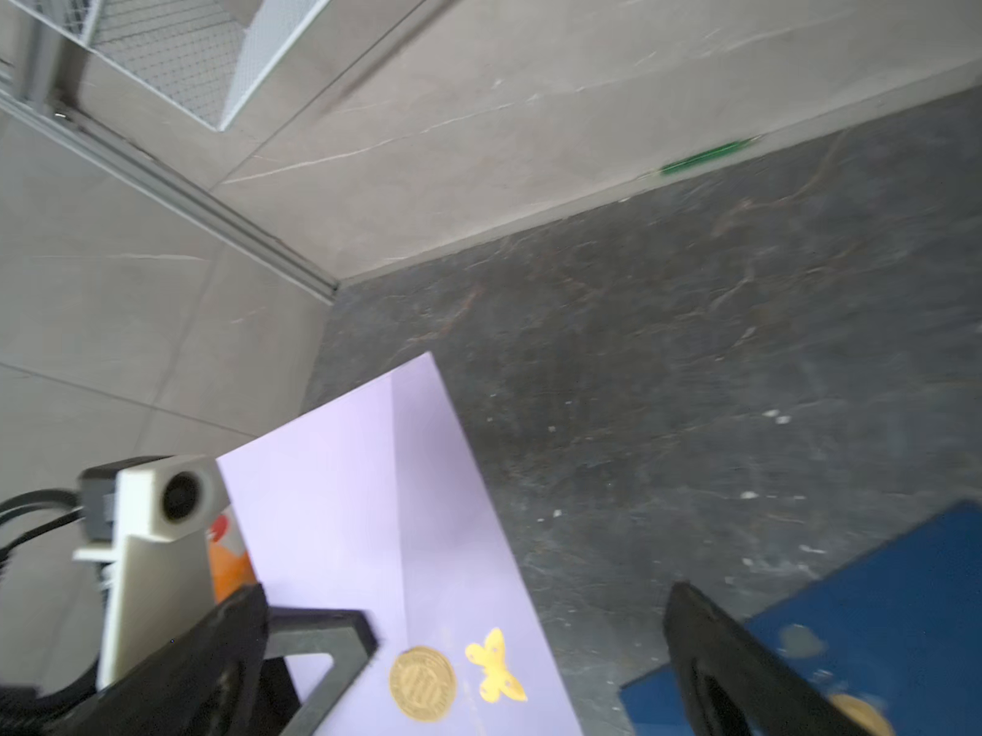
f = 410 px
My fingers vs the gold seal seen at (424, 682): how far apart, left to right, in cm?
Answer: 1.8 left
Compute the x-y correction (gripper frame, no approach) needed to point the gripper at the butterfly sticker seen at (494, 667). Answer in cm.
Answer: 0.7 right; 6.2 down
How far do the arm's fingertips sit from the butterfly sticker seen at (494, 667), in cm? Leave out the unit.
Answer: 6.7
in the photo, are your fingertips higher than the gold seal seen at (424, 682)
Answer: yes
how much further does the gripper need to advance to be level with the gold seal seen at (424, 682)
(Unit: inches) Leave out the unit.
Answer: 0.9
